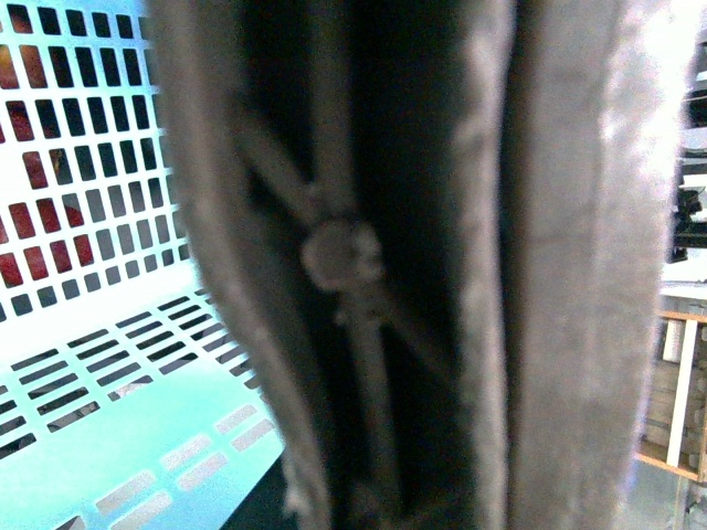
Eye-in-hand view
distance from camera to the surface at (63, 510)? 7.3in
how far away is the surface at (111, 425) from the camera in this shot 8.7in
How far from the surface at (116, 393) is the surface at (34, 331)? 2.8in
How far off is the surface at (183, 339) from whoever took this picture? 10.5in
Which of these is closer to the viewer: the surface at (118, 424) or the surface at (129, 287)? the surface at (118, 424)
